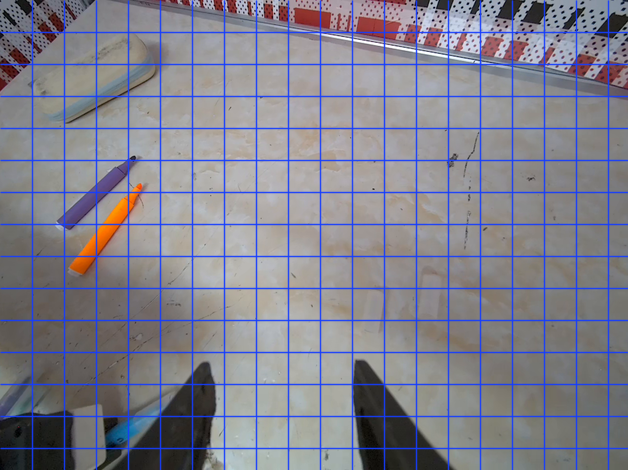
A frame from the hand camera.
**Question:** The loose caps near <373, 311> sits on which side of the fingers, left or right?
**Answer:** right

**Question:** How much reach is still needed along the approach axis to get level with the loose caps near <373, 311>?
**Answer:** 13.3 centimetres

